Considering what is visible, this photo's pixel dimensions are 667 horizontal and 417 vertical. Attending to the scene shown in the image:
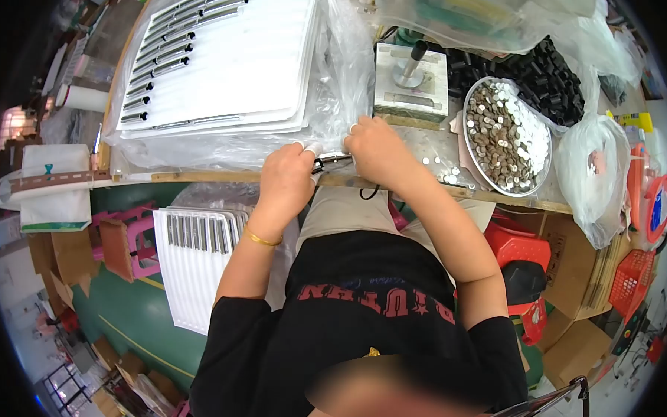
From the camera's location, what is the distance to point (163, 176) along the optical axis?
0.401 metres

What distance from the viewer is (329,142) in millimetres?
365

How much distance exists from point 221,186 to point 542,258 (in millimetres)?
1087

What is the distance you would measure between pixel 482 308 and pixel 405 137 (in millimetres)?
297

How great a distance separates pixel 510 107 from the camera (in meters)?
0.298

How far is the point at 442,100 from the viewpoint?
0.310 metres

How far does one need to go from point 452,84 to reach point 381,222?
32.1 cm

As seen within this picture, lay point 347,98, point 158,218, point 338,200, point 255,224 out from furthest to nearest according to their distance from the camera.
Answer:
1. point 158,218
2. point 338,200
3. point 347,98
4. point 255,224

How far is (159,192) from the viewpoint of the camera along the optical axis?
128.8 cm

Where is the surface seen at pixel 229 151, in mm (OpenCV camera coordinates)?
(-174, -96, 348)

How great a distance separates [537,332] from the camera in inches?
33.64

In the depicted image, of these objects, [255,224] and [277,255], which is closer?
[255,224]

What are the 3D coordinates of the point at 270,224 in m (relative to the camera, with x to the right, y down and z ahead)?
(-0.083, 0.021, 0.294)

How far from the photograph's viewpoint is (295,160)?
28.5cm

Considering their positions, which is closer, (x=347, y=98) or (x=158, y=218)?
(x=347, y=98)

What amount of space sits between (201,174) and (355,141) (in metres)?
0.301

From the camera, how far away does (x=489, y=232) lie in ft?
1.874

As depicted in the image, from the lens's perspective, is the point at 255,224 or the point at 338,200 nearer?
the point at 255,224

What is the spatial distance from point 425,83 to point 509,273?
21.89 inches

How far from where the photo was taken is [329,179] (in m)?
0.368

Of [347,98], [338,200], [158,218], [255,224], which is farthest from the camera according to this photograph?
[158,218]

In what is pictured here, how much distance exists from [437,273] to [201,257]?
1.943ft

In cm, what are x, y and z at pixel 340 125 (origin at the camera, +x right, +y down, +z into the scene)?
(1.2, -13.9, 36.9)
